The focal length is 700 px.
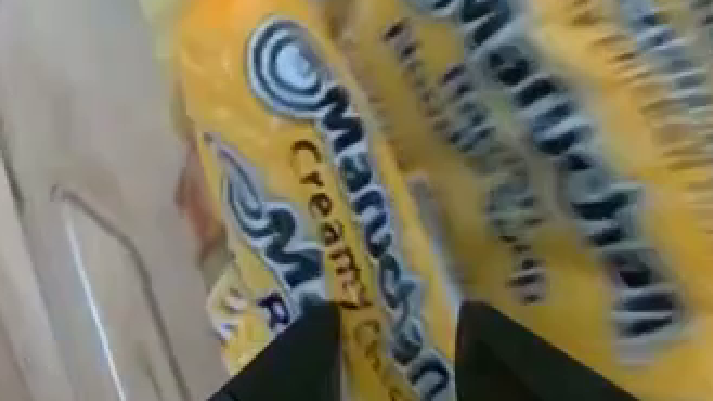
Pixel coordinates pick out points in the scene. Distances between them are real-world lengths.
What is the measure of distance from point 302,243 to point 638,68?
6.9 centimetres

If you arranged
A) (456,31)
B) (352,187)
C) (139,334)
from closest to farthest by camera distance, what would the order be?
(352,187)
(456,31)
(139,334)

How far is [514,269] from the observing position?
0.140m

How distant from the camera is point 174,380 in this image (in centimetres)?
22.5

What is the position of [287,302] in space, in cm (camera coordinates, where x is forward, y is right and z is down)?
(11.4, -1.1, 1.7)

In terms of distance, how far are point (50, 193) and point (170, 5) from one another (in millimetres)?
152

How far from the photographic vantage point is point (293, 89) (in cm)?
10.8

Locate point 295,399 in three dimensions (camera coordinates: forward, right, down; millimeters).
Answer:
(72, -6, 21)

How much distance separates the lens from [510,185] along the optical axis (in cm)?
13.8

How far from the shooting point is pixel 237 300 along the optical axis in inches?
5.14

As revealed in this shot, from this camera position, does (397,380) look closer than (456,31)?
Yes

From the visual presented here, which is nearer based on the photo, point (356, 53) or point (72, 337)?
point (356, 53)

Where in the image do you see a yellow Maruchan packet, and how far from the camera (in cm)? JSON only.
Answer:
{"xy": [326, 254], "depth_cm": 11.2}

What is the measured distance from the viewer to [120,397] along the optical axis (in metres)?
0.226

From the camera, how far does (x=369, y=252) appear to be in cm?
11.2

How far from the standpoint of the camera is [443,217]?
14.8 cm

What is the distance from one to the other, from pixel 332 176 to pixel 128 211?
145 mm

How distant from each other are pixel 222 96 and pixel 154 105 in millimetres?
142
